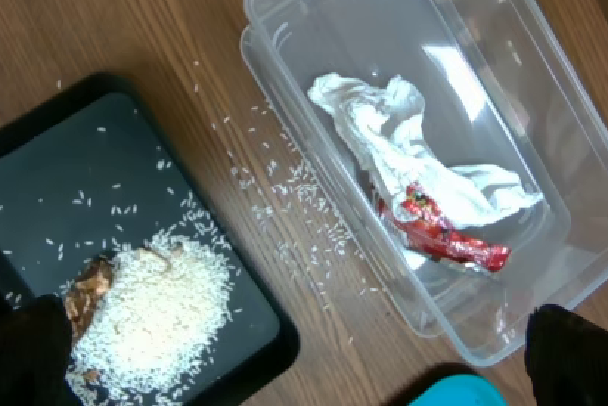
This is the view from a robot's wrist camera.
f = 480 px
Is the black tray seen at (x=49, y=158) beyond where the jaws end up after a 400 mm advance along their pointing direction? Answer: no
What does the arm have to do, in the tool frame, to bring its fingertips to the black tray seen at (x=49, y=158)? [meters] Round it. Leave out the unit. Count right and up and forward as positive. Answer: [-0.20, -0.10, 0.27]
